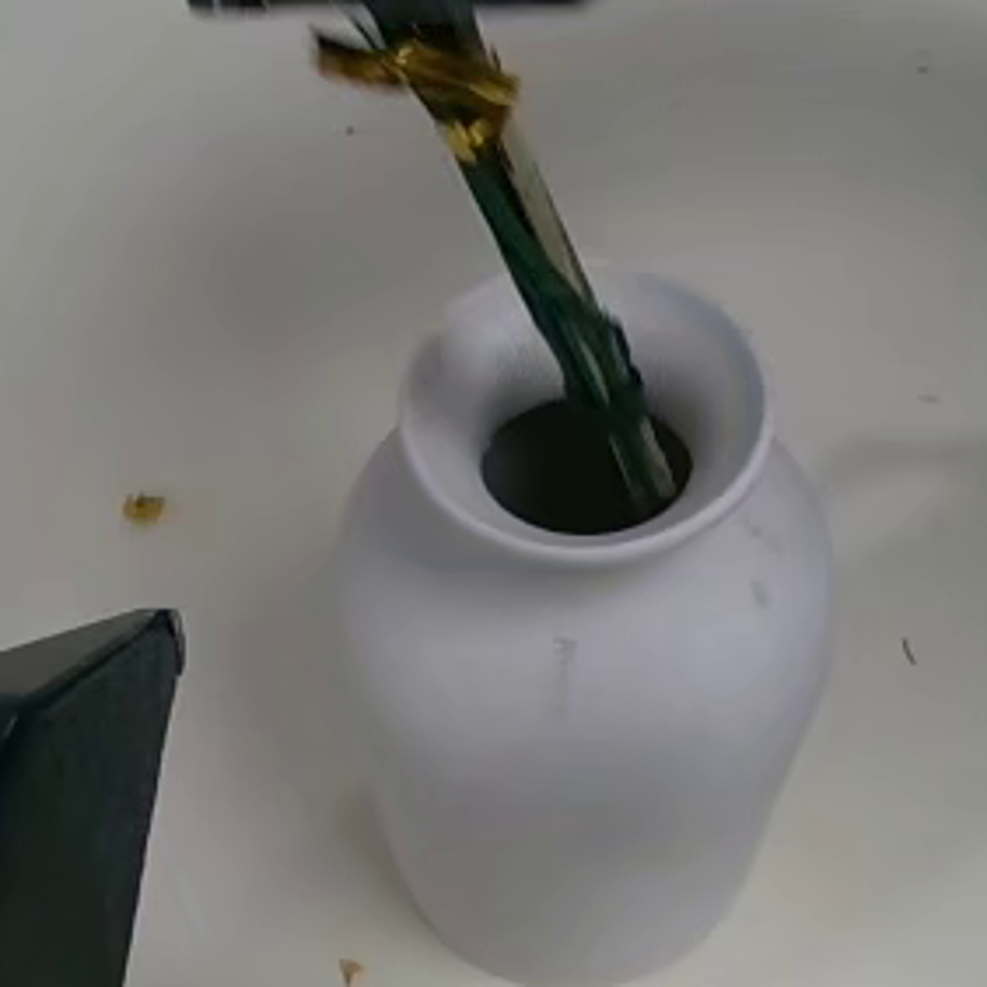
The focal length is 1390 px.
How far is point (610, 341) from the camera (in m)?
0.158
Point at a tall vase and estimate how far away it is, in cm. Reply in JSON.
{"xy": [586, 708], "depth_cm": 17.1}
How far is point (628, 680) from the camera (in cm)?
17.2
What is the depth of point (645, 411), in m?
0.167
